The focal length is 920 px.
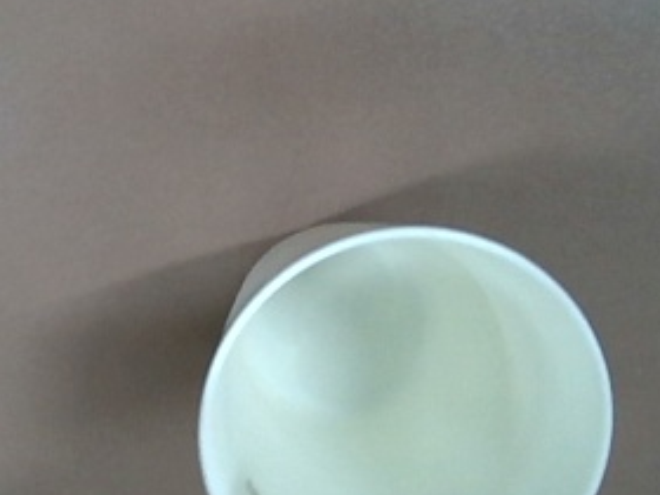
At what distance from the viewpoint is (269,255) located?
0.24 m

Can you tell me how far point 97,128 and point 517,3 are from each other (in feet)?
0.38

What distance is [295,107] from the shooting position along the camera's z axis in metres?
0.24

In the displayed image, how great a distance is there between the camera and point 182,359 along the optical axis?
0.824 ft

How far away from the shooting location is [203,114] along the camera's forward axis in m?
0.24

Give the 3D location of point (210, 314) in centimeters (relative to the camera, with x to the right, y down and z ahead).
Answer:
(-3.3, 1.8, 25.1)

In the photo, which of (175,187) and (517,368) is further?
(175,187)

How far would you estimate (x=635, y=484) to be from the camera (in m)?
0.28

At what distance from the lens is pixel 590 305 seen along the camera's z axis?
267 millimetres

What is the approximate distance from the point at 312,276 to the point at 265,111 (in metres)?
0.05

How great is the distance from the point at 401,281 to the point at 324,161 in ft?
0.13

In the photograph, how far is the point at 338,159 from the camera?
0.25 m

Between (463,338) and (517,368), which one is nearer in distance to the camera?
(517,368)

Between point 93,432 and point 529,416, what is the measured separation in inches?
4.59

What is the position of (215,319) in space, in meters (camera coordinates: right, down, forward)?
(-0.032, 0.020, 0.251)

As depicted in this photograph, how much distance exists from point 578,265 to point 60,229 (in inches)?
5.63

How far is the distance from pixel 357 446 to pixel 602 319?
0.08 meters

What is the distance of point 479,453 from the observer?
0.23 meters

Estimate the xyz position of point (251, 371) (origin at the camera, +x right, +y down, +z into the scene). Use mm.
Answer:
(-22, 34, 252)

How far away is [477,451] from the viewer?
227 millimetres

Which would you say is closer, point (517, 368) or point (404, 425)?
point (517, 368)
